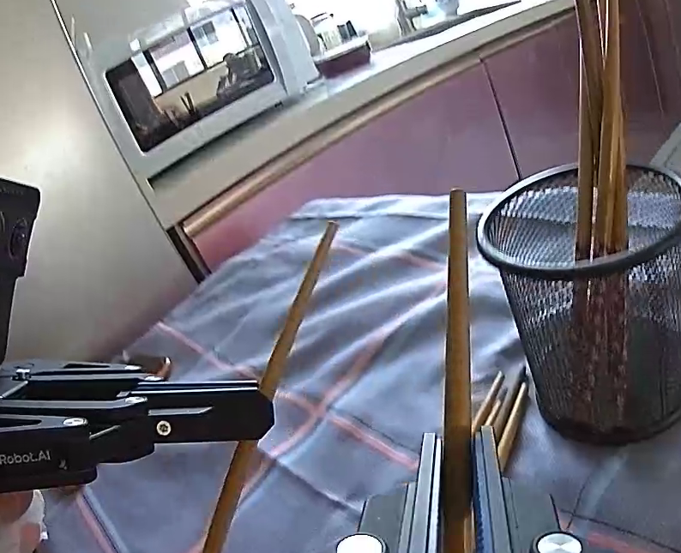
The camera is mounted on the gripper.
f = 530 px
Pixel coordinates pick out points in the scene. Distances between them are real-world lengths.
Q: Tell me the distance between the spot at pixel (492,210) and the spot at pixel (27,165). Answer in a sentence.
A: The real-world distance between the spot at pixel (492,210) and the spot at pixel (27,165) is approximately 0.505 metres.
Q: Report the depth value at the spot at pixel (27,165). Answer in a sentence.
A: From the lens, the spot at pixel (27,165) is about 0.494 metres away.
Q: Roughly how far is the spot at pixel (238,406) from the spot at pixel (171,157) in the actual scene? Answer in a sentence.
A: The distance from the spot at pixel (238,406) to the spot at pixel (171,157) is 0.803 metres.
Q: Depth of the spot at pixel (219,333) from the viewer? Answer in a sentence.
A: The camera is separated from the spot at pixel (219,333) by 0.453 metres.
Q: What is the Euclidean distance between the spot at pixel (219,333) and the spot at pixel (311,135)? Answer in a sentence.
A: The segment joining the spot at pixel (219,333) and the spot at pixel (311,135) has a length of 0.466 metres.
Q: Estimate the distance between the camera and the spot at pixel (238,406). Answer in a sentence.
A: The distance from the camera to the spot at pixel (238,406) is 0.179 metres.
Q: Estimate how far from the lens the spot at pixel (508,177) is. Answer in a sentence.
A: Judging by eye, the spot at pixel (508,177) is 1.141 metres from the camera.
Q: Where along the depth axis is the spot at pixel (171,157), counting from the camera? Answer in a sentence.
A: Looking through the camera, the spot at pixel (171,157) is about 0.890 metres away.
